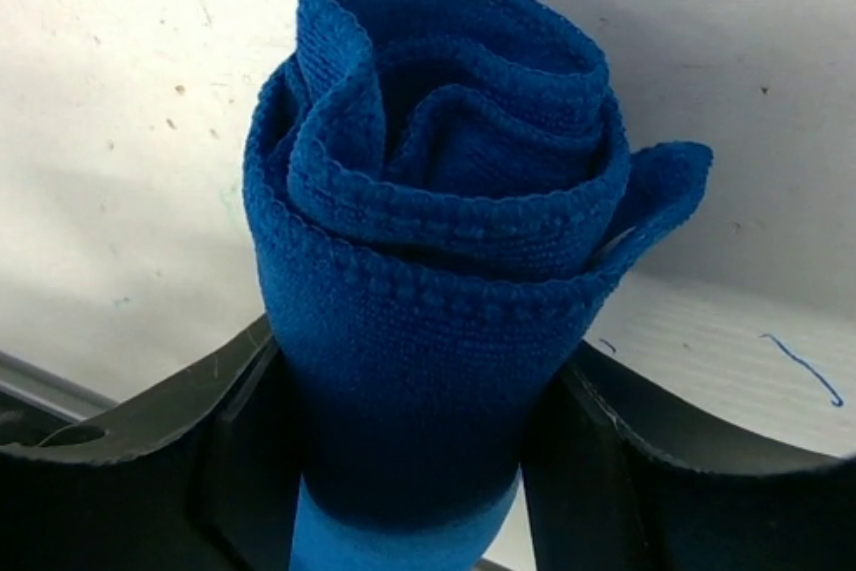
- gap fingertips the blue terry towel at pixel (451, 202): 70 mm
